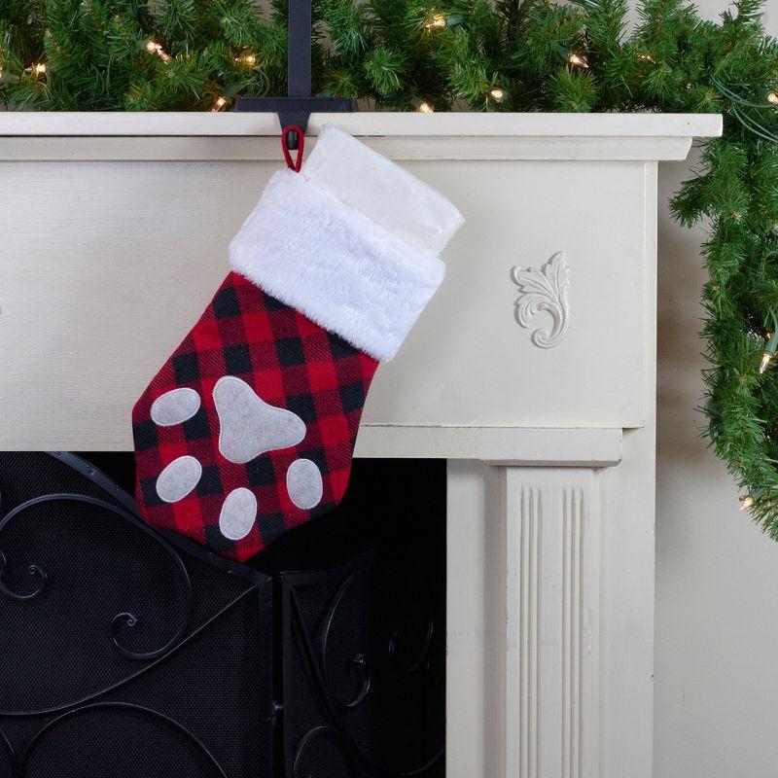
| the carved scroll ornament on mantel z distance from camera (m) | 1.36 |
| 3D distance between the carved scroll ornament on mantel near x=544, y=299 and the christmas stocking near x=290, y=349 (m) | 0.28 |
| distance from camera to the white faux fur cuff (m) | 1.28 |
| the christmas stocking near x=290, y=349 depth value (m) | 1.30 |
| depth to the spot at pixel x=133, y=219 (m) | 1.37 |
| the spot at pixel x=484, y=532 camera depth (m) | 1.44 |
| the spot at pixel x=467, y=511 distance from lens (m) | 1.44 |
